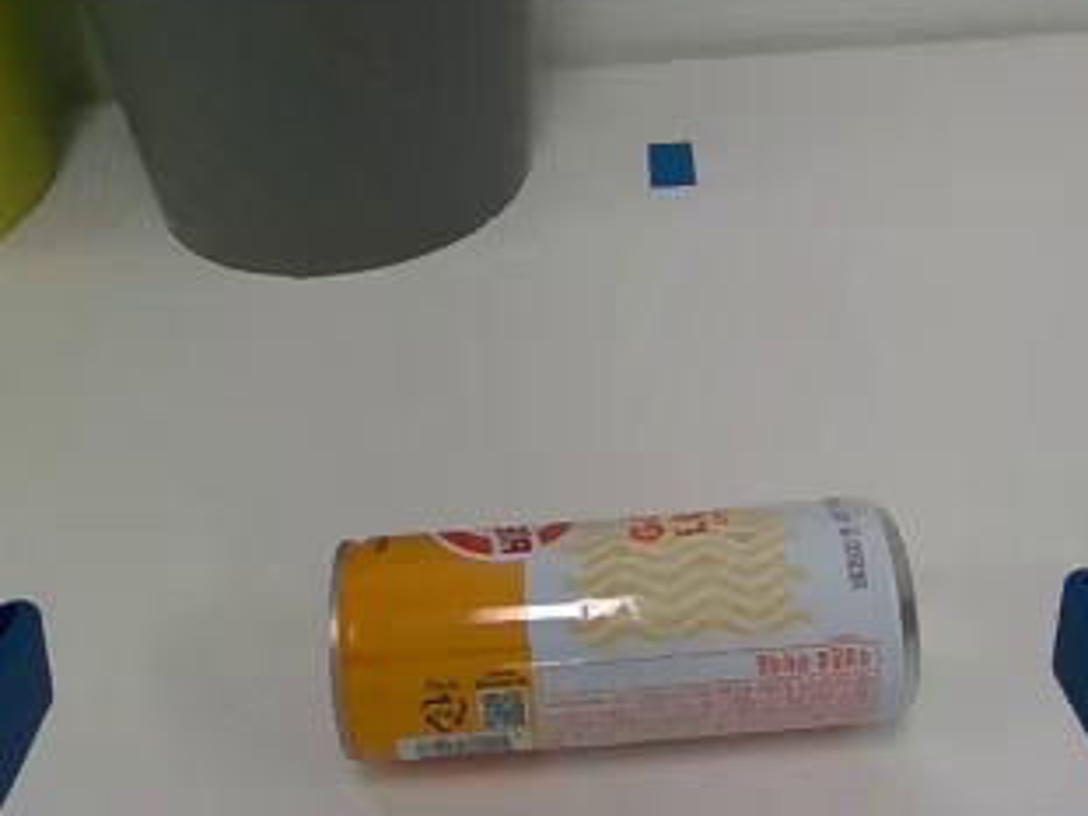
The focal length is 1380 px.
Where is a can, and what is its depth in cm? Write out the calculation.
Location: (624, 632)
Edge pixels: (334, 654), (913, 611)
Size in the image = sqrt((913 - 334)**2 + (654 - 611)**2) = 581 px
Actual size ~ 13.1 cm
Distance from the camera = focal length * actual size / size in the image = 1380 * 13.1 / 581 = 31.1 cm
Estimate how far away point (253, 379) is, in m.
0.473
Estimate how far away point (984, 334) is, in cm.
46.7
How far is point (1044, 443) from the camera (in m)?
0.418
